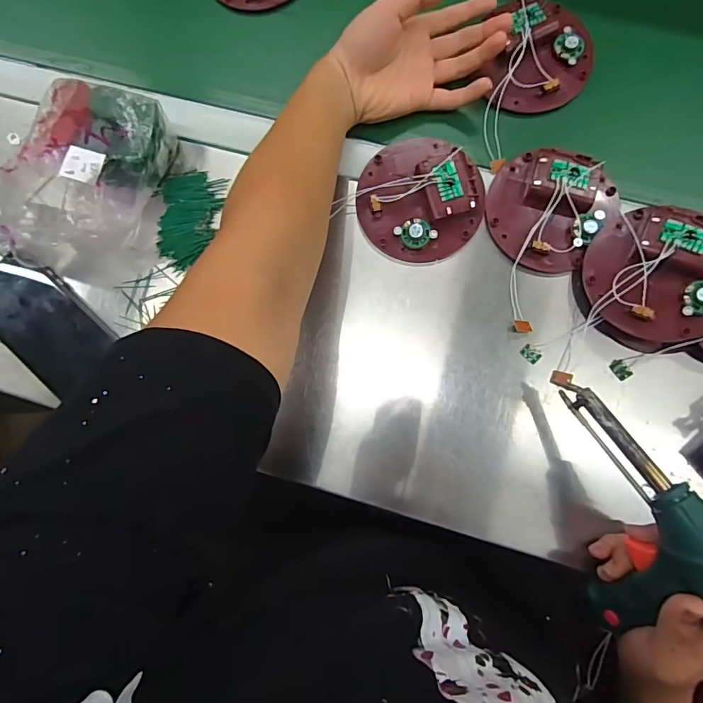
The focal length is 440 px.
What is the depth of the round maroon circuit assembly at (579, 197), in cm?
41.5
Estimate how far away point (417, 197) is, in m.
0.413
